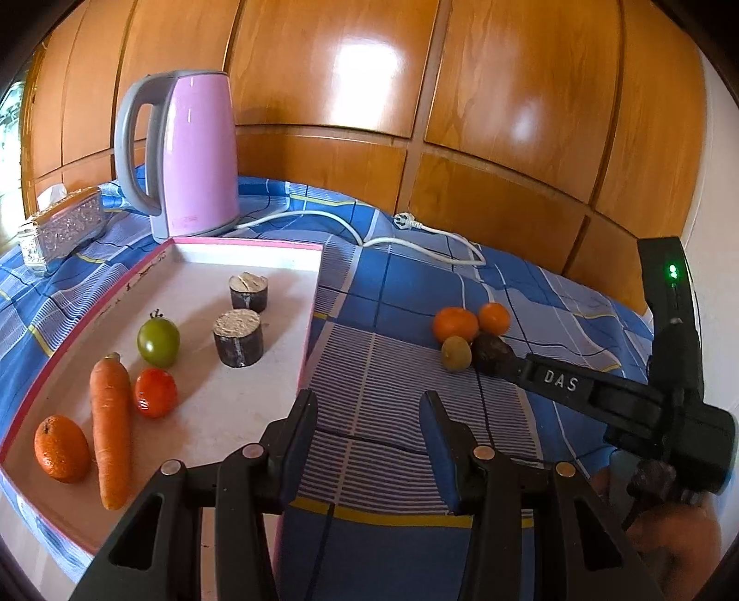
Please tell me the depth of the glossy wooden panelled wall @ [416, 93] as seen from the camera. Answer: Around 36.6 cm.
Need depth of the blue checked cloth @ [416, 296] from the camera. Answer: Around 30.9 cm.
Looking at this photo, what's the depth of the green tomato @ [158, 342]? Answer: Around 15.0 cm.
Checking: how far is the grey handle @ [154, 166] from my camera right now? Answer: Around 23.9 cm.
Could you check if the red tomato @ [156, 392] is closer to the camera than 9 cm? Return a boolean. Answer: False
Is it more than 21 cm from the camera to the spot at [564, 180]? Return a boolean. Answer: True
